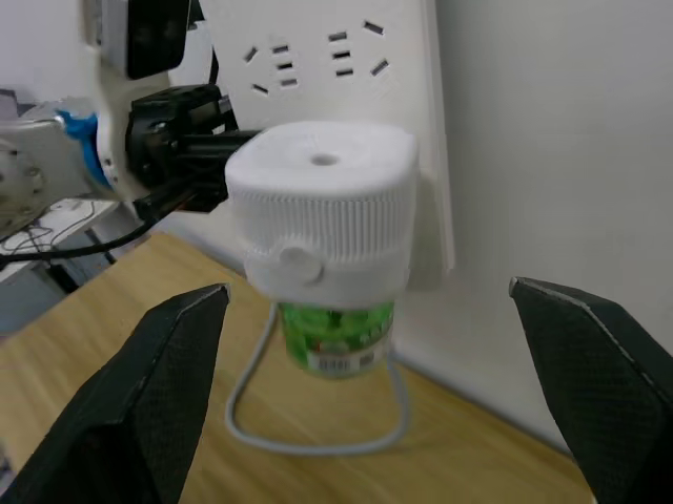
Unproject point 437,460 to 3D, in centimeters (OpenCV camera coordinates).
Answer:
(8.7, 17.9, 35.3)

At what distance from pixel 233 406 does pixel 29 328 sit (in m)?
0.33

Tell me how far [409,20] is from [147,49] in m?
0.12

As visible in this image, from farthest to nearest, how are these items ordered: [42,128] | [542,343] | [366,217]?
[42,128], [366,217], [542,343]

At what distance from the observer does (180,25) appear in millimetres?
188

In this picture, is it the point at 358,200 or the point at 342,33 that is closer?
the point at 358,200

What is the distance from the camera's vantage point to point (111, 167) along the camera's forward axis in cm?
18.9

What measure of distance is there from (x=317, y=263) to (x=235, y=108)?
0.11 metres

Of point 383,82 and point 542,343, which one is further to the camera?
point 383,82

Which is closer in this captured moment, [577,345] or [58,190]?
[577,345]

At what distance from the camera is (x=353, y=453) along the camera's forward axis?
14.32 inches

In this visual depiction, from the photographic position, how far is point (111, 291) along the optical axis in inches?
22.04

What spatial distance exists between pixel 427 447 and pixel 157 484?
0.34 meters

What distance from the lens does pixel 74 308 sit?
0.55 m

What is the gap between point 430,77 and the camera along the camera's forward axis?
145mm

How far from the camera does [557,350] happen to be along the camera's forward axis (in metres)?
0.08

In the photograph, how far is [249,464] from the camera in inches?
14.75

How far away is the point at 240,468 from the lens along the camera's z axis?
14.70 inches

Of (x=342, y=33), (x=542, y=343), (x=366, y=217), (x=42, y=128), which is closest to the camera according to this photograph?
(x=542, y=343)

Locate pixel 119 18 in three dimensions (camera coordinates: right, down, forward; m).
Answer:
(-0.087, -0.094, 0.161)

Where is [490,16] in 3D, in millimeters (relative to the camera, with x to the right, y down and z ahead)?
(70, -109, 184)

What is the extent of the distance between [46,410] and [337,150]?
1.553ft

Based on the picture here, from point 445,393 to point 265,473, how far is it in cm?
18.1
